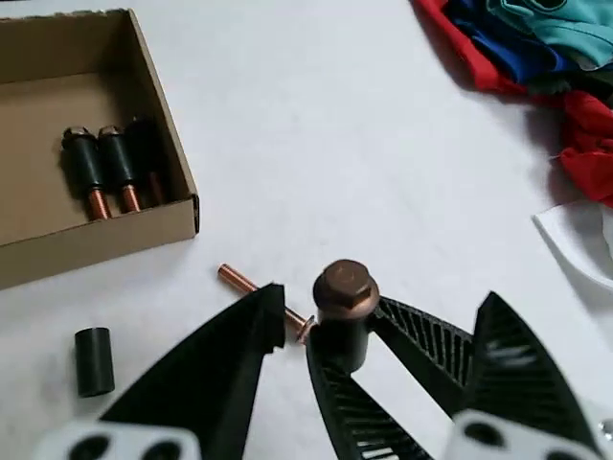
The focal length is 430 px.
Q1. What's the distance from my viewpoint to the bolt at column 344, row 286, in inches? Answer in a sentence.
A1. The bolt at column 344, row 286 has a depth from the camera of 5.2 in.

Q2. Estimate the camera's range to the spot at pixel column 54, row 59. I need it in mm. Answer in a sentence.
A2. The z-distance from the camera to the spot at pixel column 54, row 59 is 303 mm.

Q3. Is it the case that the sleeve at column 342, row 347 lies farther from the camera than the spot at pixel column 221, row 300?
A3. No

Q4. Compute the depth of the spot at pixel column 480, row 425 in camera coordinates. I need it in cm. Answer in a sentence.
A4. The estimated depth of the spot at pixel column 480, row 425 from the camera is 7.4 cm.

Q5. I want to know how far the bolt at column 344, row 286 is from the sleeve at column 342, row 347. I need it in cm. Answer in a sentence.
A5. The direct distance between the bolt at column 344, row 286 and the sleeve at column 342, row 347 works out to 2.4 cm.

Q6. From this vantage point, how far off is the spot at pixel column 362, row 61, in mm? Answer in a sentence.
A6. The distance between the lens and the spot at pixel column 362, row 61 is 398 mm.

